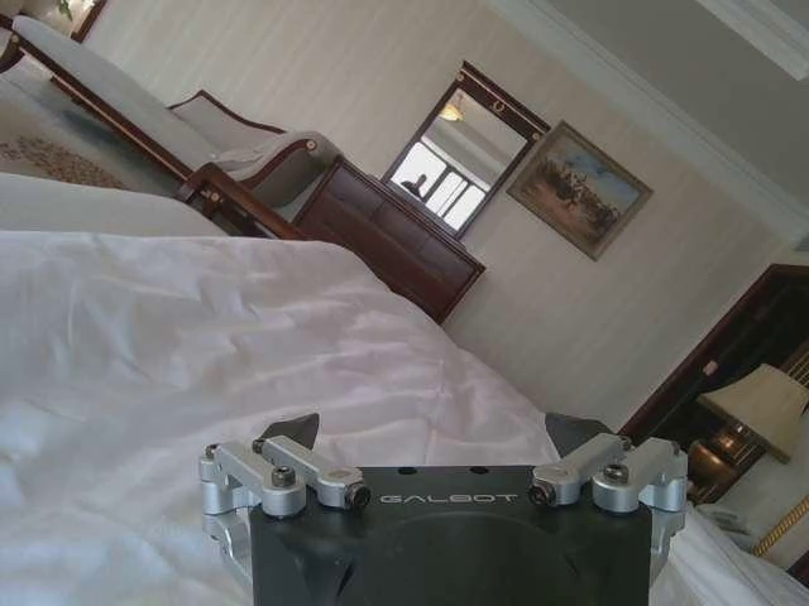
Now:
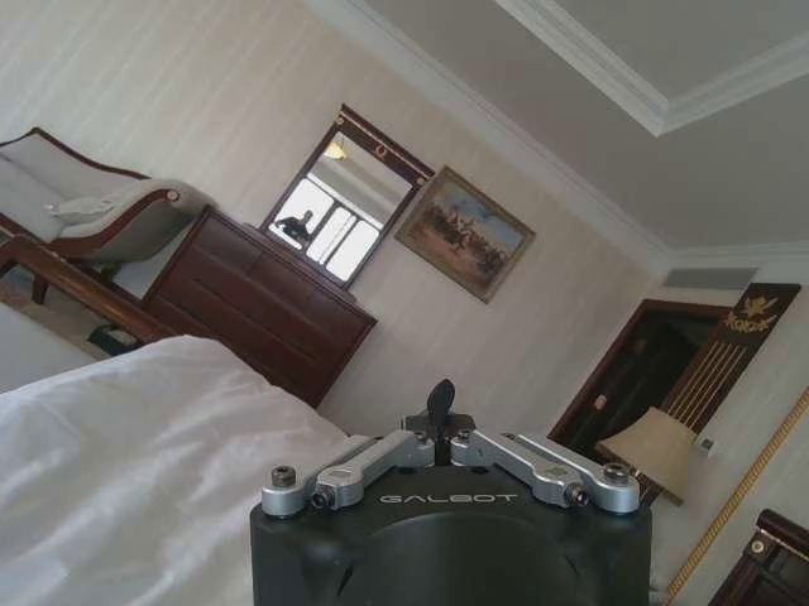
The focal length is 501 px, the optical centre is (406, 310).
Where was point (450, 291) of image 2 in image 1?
[559, 246]
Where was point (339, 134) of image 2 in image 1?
[458, 91]
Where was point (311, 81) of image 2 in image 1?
[435, 40]
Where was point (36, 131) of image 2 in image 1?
[201, 94]
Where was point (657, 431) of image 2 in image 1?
[767, 388]
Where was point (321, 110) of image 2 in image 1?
[443, 68]
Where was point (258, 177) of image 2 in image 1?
[382, 132]
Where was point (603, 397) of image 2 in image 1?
[714, 362]
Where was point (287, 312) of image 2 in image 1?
[403, 255]
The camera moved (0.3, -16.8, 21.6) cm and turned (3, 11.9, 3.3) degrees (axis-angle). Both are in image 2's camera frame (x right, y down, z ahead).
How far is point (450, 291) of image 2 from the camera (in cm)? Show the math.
Same point in image 1: (559, 246)
Lens distortion: small
Corrected for the turn = (559, 246) rotated by (-3, -11.9, -3.3) degrees = (447, 269)
Parallax in y = 269 - 291 = -22 px
Pixels from centre = 269 - 310 = -41 px
Depth = (focal length * move down - pixels from centre * move ahead) / parallax = (501 * (-16.8) - (-41) * 21.6) / (-22) = (-8416.8 - (-885.6)) / (-22) = -7531.2 / (-22) = 342.3 cm
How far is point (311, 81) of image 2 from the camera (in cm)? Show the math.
Same point in image 1: (435, 40)
Lens distortion: small
Corrected for the turn = (435, 40) rotated by (-3, -11.9, -3.3) degrees = (316, 72)
Parallax in y = 72 - 81 = -9 px, too small to triangulate
Depth ≈ 320.7 cm
